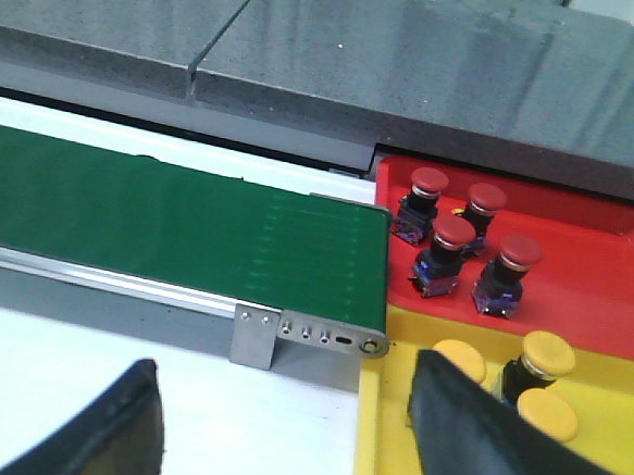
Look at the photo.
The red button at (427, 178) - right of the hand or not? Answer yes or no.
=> Yes
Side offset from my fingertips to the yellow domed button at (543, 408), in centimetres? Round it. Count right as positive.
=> 16
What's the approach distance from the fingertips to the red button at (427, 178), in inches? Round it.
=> 17
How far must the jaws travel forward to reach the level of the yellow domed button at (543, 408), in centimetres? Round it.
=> 19
